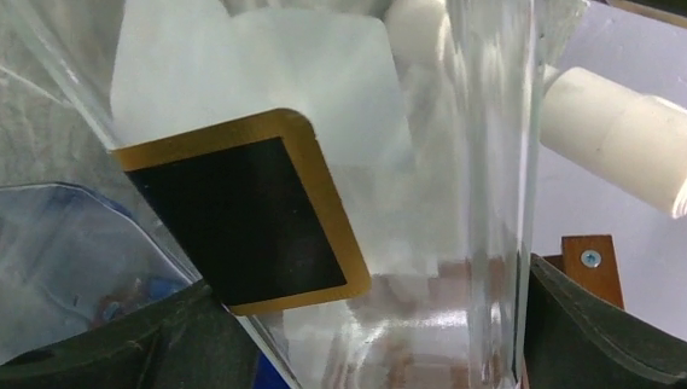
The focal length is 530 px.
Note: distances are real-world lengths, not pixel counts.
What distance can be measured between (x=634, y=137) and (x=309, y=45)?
0.464 feet

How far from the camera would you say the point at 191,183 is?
8.1 cm

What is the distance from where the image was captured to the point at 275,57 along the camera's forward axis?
72mm

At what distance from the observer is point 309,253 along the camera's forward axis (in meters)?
0.092

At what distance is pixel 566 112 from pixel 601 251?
0.187ft

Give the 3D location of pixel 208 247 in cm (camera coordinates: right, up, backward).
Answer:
(-2.2, -0.9, -9.0)

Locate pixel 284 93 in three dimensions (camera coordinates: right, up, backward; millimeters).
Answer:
(-8, 14, -74)

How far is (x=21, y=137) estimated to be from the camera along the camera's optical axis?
20.8cm

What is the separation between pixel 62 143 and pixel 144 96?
166 mm

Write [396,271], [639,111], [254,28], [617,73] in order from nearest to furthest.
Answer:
[254,28]
[396,271]
[639,111]
[617,73]

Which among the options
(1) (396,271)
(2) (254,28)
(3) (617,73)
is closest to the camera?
(2) (254,28)

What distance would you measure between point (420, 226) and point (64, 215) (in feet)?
0.358

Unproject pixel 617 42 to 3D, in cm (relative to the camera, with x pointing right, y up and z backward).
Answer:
(20.9, 11.6, -37.8)

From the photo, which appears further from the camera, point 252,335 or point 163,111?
point 252,335

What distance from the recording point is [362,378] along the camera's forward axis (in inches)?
4.83

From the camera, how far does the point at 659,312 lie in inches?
13.21

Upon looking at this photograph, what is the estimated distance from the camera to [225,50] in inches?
2.81

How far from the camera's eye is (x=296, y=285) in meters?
0.098

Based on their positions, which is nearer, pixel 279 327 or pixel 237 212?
pixel 237 212

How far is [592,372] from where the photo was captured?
0.078m

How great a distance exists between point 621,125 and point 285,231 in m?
0.138

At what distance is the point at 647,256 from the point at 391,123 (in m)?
0.343

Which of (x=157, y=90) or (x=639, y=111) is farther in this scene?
(x=639, y=111)
